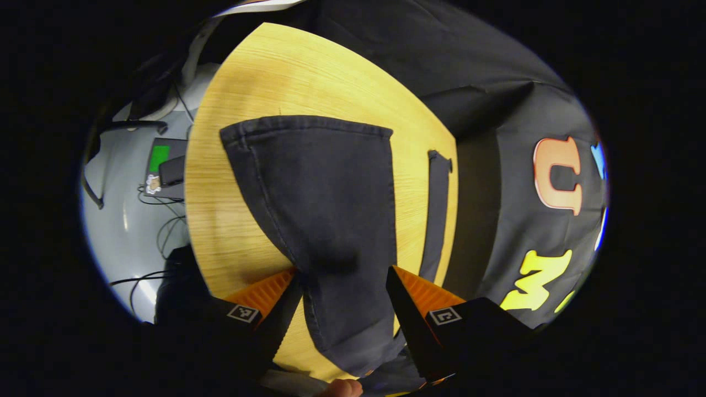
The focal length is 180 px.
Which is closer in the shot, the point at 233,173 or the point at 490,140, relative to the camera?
the point at 233,173

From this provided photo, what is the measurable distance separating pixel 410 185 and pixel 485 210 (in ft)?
1.519

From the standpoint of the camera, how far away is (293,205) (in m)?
0.119

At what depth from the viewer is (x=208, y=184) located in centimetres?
7.9

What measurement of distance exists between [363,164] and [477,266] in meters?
0.679

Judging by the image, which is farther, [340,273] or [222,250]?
[340,273]

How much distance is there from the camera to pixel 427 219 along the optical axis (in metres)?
0.333

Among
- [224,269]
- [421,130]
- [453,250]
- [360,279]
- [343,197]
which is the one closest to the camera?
[224,269]

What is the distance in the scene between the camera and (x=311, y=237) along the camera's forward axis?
0.134m

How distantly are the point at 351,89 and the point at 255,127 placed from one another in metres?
0.123

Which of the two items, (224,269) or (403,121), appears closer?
(224,269)

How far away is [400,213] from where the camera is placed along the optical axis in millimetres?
245

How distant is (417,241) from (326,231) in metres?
0.222

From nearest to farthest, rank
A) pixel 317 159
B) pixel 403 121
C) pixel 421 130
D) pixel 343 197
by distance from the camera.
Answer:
pixel 317 159 < pixel 343 197 < pixel 403 121 < pixel 421 130

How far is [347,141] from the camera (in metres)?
0.153

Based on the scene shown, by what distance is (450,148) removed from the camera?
0.496 meters

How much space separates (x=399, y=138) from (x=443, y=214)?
280 mm

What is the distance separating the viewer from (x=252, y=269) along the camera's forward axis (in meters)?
0.103

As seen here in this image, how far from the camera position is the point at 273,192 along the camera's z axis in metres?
0.109

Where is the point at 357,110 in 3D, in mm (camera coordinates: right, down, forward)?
(6, -111, 166)

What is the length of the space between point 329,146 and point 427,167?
253 mm

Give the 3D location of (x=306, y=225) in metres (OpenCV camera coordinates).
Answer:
(-0.034, 0.020, 0.129)

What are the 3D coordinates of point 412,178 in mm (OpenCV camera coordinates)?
(99, -42, 270)
